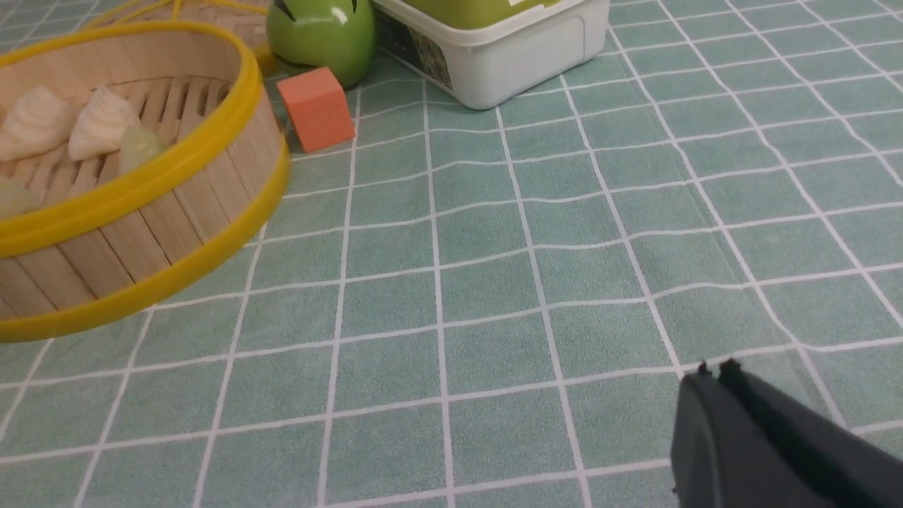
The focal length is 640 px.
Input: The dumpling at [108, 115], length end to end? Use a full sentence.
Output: The actual length of the dumpling at [108, 115] is close to 4.5 cm.
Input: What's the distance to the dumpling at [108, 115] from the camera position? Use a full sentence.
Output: The dumpling at [108, 115] is at a depth of 38.6 cm.
